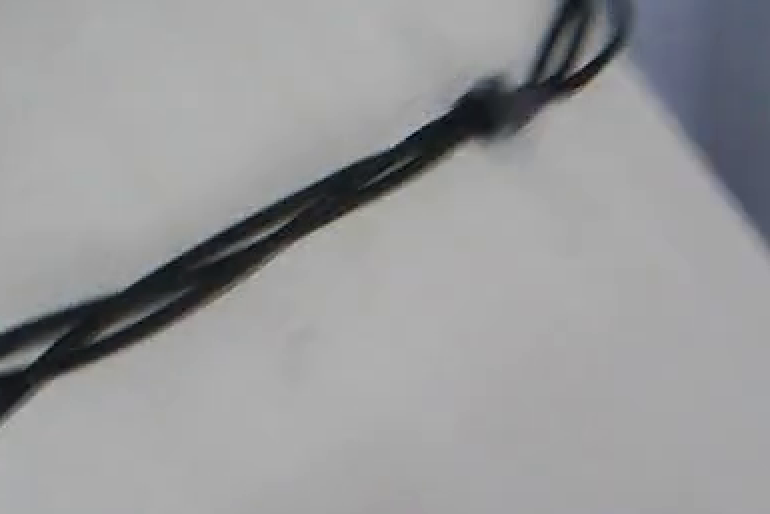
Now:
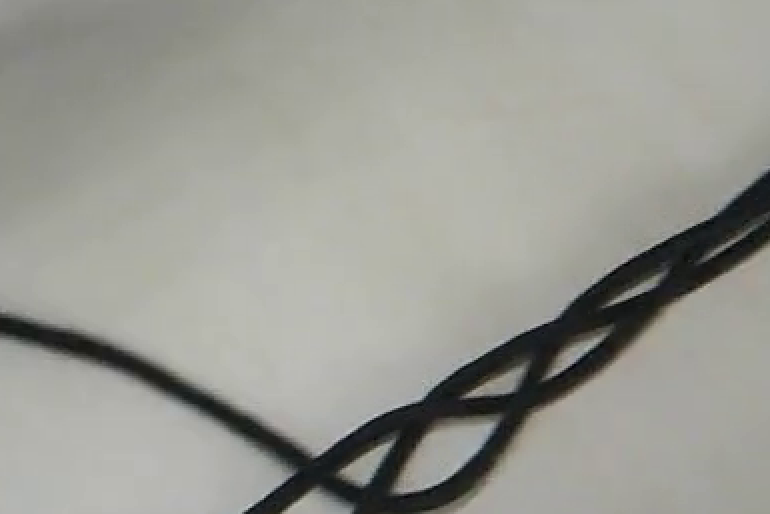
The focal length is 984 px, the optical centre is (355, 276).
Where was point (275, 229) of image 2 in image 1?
out of view
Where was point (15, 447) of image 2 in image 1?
out of view
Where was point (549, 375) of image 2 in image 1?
out of view
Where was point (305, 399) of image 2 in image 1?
out of view
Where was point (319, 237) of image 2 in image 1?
out of view
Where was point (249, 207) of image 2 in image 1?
out of view
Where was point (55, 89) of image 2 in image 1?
out of view
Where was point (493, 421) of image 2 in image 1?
out of view
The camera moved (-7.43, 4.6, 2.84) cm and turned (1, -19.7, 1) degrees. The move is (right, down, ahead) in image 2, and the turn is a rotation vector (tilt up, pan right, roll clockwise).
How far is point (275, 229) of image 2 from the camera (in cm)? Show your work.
In image 1: out of view, so can't triangulate
Depth by eye ≈ 34.4 cm
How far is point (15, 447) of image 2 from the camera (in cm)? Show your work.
In image 1: out of view, so can't triangulate
Depth by eye ≈ 30.2 cm
